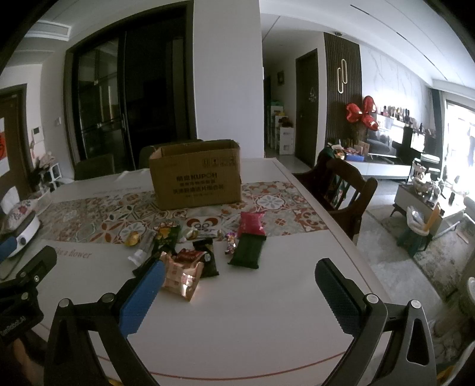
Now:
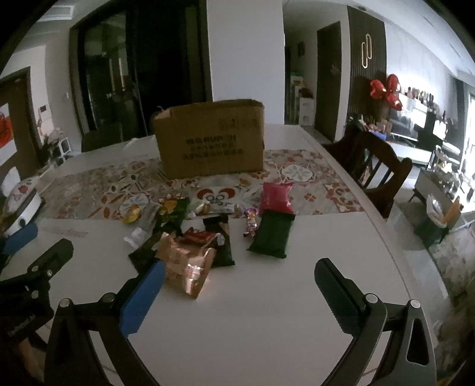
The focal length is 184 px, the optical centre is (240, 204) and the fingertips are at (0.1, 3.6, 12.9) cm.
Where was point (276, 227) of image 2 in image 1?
[251, 246]
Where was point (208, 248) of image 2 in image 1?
[198, 262]
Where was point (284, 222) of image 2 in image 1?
[258, 242]
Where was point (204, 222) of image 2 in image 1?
[193, 244]
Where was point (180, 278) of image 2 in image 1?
[177, 285]
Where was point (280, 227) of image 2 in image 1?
[254, 245]
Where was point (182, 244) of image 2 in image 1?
[176, 261]
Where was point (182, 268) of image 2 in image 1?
[179, 277]
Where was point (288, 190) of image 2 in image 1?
[261, 217]
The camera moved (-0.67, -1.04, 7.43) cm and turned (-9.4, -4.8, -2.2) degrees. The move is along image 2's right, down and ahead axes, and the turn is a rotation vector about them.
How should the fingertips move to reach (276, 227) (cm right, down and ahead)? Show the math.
Match in image 1: (251, 246)
Lens distortion: too large to triangulate
Estimated depth: about 26.0 cm
Right of the camera: about 5.2 cm
Down from the camera: about 3.4 cm
From the fingertips = (right, down, depth) - fingertips = (5.2, 3.4, 26.0) - (0.1, 3.6, 12.9) = (5.1, -0.2, 13.1) cm
Between the fingers? no
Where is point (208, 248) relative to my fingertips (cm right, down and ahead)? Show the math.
Match in image 1: (198, 262)
Lens distortion: too large to triangulate
Estimated depth: about 22.3 cm
Right of the camera: about -4.0 cm
Down from the camera: about 5.5 cm
From the fingertips = (right, down, depth) - fingertips = (-4.0, 5.5, 22.3) - (0.1, 3.6, 12.9) = (-4.1, 1.9, 9.4) cm
Between the fingers? no
